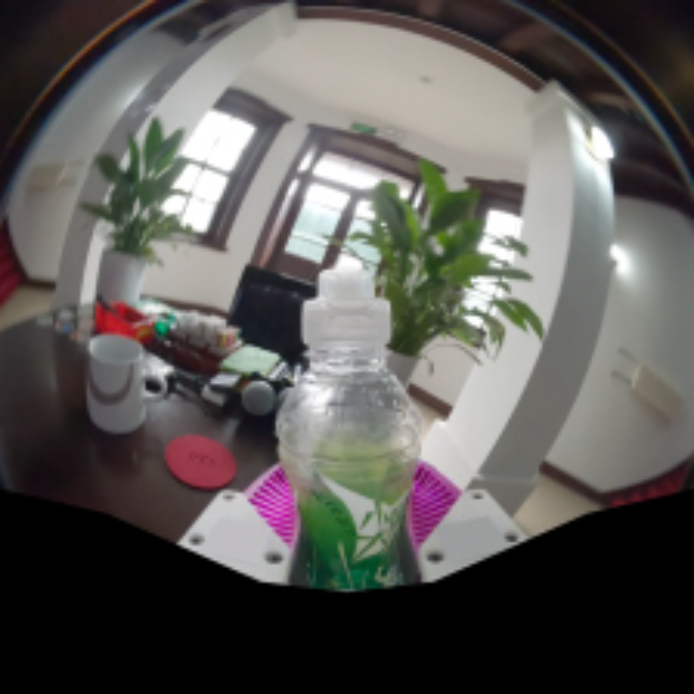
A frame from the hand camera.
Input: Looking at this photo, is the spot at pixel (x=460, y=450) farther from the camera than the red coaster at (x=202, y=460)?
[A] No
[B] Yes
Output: B
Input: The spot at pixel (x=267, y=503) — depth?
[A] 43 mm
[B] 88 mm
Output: B
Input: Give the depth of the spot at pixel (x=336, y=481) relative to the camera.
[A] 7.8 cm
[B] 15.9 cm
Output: A
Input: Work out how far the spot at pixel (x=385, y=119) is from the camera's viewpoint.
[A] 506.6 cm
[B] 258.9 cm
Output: B
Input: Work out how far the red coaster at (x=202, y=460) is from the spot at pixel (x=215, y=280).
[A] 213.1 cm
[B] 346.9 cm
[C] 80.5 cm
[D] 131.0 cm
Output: B
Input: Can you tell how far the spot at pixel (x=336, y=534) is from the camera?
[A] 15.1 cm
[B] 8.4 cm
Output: B
